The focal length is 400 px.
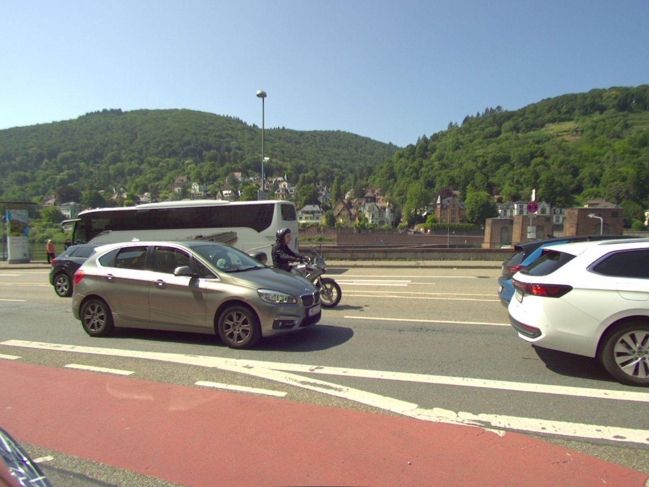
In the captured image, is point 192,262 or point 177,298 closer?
point 177,298

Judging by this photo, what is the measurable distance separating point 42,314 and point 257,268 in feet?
18.4

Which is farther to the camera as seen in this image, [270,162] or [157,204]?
[270,162]

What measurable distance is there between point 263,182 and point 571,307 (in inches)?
879

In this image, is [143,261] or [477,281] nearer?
[143,261]

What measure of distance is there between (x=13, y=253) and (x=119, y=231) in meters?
12.7

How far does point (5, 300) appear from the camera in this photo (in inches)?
444

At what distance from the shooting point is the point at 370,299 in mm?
10541

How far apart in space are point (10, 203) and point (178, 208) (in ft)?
51.0

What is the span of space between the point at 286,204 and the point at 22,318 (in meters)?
13.2

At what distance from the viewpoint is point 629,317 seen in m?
4.06

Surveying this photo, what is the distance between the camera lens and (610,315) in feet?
13.3

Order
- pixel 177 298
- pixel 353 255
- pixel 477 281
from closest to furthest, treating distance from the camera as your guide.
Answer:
pixel 177 298 → pixel 477 281 → pixel 353 255

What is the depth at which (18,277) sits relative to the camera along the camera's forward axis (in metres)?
21.2

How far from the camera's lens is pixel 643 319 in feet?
13.1

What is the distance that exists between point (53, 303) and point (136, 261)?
4206 millimetres

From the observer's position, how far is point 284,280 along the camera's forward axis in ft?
19.8

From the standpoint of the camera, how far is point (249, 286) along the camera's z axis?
18.5 ft

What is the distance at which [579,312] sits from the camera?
13.7 ft

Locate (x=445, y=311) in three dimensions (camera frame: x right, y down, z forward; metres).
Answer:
(2.57, 1.40, 8.54)

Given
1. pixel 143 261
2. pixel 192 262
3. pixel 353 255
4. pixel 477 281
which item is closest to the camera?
pixel 192 262

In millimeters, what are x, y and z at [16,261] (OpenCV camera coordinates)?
(-21707, 1201, 28611)

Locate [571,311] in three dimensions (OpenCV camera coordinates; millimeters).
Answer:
(2574, 693, 4210)
